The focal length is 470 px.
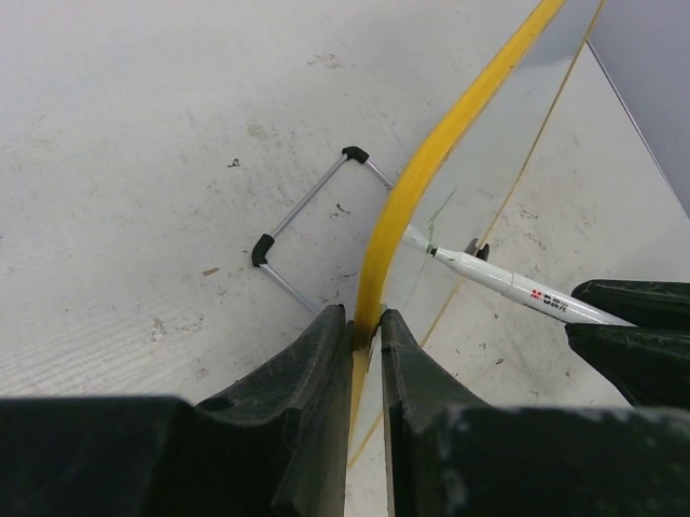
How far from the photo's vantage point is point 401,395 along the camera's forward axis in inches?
3.10

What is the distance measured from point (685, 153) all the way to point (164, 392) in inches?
33.56

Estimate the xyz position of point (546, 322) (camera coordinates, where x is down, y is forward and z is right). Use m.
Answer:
(0.069, 0.483, 0.216)

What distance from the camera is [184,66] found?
0.389 metres

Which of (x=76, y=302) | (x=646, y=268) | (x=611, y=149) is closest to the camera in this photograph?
(x=76, y=302)

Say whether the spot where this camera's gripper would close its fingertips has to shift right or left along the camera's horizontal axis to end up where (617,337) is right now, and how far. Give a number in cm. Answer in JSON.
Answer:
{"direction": "right", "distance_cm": 8.8}

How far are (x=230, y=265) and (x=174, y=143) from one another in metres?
0.103

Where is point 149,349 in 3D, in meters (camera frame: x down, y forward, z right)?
(0.059, 0.311, -0.126)

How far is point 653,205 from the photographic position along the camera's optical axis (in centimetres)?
66.9

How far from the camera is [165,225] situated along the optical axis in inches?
13.41

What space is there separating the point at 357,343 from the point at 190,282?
0.745 feet

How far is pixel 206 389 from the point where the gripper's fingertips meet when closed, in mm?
207

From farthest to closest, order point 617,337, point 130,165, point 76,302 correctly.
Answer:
point 130,165
point 76,302
point 617,337

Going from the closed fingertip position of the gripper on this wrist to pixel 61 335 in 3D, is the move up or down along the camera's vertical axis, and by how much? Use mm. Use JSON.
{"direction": "down", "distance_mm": 28}

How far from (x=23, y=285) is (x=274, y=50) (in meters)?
0.283

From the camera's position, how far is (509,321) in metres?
0.459

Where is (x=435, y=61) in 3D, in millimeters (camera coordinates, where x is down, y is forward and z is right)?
(-228, 536, 105)

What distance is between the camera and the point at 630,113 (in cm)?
72.0

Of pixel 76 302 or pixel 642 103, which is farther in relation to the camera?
pixel 642 103

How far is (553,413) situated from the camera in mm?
32

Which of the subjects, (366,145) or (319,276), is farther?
(366,145)

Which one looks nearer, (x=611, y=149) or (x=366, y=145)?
(x=366, y=145)

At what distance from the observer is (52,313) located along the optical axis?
29.4cm

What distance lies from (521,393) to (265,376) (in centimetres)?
40.8

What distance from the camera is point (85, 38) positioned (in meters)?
0.360

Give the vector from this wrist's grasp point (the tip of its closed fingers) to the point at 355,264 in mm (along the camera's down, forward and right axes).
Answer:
(-14, 252, 3)

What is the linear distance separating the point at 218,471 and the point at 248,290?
312mm
